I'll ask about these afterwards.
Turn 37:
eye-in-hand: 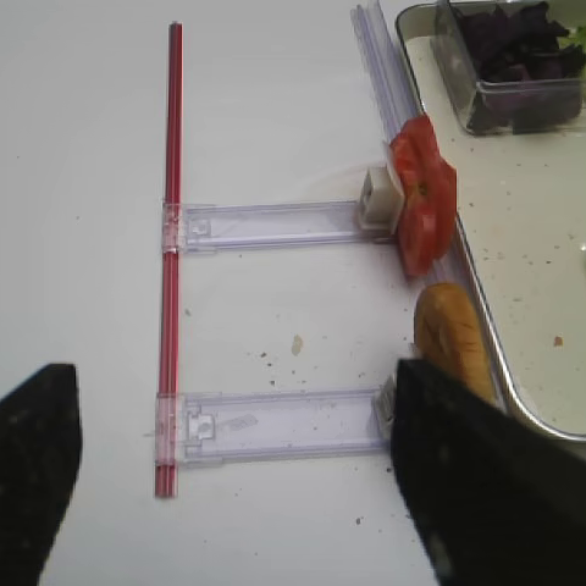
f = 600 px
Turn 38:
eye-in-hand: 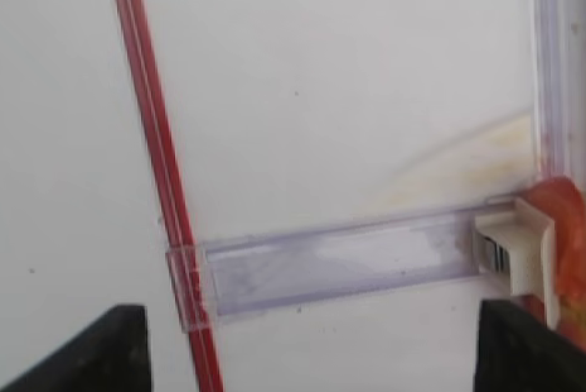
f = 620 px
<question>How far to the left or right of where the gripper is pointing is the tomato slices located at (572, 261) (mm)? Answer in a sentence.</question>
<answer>The TCP must translate sideways to align with the tomato slices located at (572, 261), by 93 mm to the right.</answer>
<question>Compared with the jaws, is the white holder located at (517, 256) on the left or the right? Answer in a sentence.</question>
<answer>In the photo, the white holder located at (517, 256) is found to the right of the gripper.</answer>
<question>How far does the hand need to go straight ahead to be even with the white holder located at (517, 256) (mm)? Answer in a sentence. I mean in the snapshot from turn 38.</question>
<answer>Counting only the direction the gripper points, the white holder located at (517, 256) is ahead of the jaw tips by 105 mm.</answer>
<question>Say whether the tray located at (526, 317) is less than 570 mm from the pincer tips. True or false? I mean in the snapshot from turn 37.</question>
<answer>true</answer>
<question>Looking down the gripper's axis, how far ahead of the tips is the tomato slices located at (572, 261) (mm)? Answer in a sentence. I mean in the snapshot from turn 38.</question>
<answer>The approach-axis offset between the TCP and the tomato slices located at (572, 261) is 95 mm.</answer>
